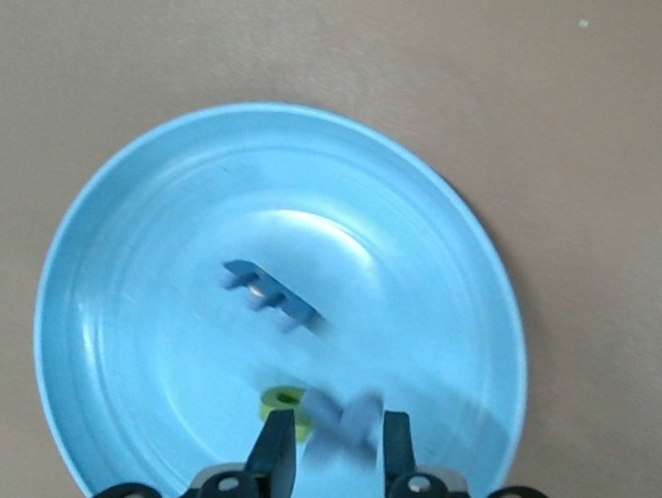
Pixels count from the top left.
What's the z-distance of the blue plate @ (x=73, y=279) from the camera? 23.5 centimetres
I want to know how far the blue comb-like letter @ (x=267, y=294) is from the camera. 21.5 centimetres
Please estimate how far pixel (x=630, y=221) lies from the blue comb-like letter @ (x=267, y=294). 14.2 centimetres
